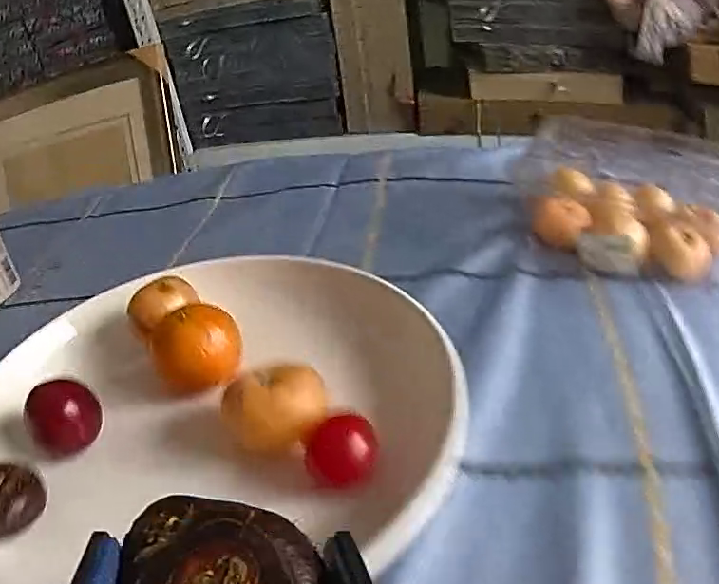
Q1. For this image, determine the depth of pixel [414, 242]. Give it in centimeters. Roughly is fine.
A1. approx. 43 cm

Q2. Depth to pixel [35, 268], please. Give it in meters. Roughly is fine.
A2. approx. 0.48 m

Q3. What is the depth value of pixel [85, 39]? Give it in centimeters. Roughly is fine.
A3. approx. 129 cm

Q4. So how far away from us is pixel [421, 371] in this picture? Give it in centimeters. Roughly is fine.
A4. approx. 27 cm

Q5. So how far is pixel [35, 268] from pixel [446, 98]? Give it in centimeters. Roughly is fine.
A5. approx. 100 cm

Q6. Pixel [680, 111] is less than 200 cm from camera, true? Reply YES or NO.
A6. YES

